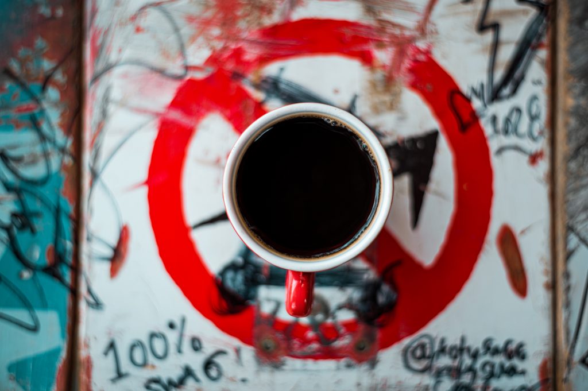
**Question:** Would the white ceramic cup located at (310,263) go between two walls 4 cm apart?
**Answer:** No

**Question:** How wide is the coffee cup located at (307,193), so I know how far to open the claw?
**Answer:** Close to 8.6 cm.

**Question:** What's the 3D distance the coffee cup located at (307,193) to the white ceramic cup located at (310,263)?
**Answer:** Roughly 3.9 cm in a straight line.

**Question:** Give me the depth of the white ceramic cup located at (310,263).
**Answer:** The white ceramic cup located at (310,263) sits about 24.0 cm away.

